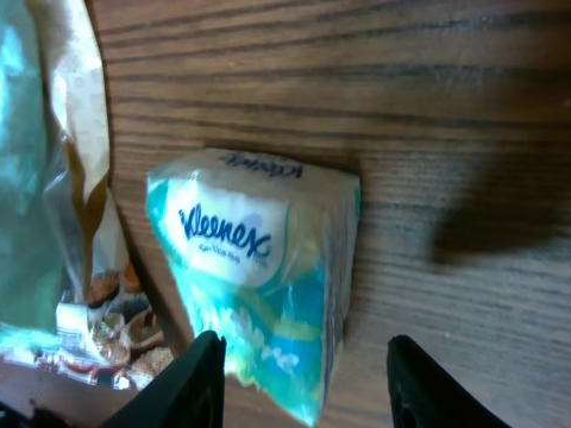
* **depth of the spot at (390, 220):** 102 mm
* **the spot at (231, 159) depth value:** 105 mm
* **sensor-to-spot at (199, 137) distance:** 121 mm
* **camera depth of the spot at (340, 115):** 94 mm
